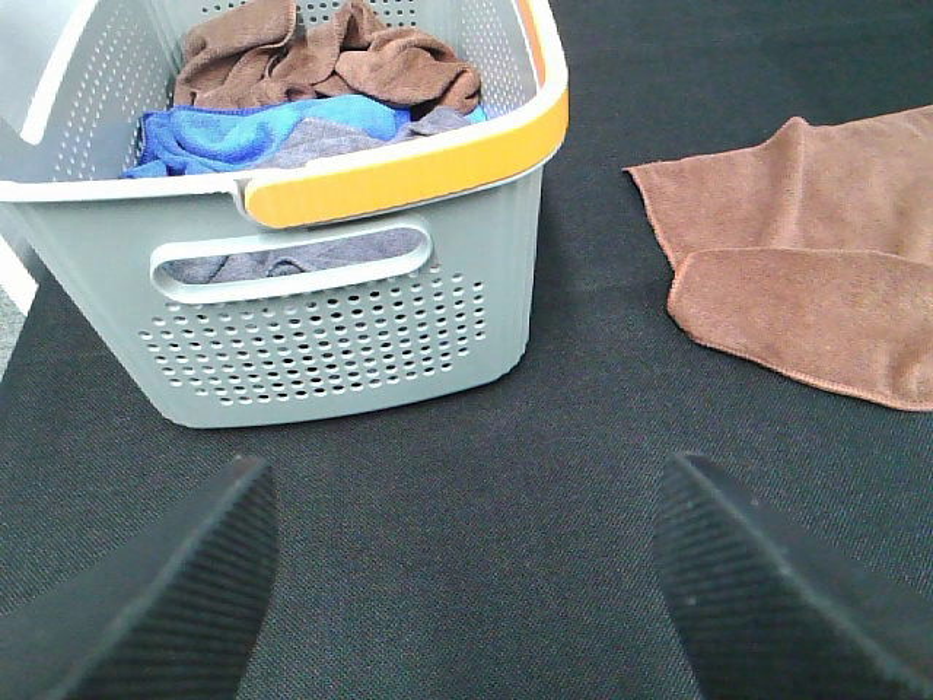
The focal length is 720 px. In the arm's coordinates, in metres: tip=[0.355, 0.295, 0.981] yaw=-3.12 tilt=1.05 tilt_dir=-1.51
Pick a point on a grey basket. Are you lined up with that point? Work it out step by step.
Grey basket: at (336, 330)
Spot straight below the gripper: below the image
Error right in the image ≈ -0.071 m
Error up in the image ≈ 0.172 m
Image right, in the arm's axes = (cos(yaw), sin(yaw)) = (cos(-3.12), sin(-3.12)) = (-1.000, -0.022)
Image up, in the arm's axes = (-sin(yaw), cos(yaw)) = (0.022, -1.000)
Move = error right · image right + error up · image up = -0.071 · (-1.000, -0.022) + 0.172 · (0.022, -1.000) = (0.075, -0.170) m
New position = tip + move = (0.355, 0.295) + (0.075, -0.170) = (0.430, 0.125) m
Distance to move = √(0.075² + (-0.170)²) = 0.186 m
Lined up (within 0.02 m)? 0.186 ≥ 0.02, so no
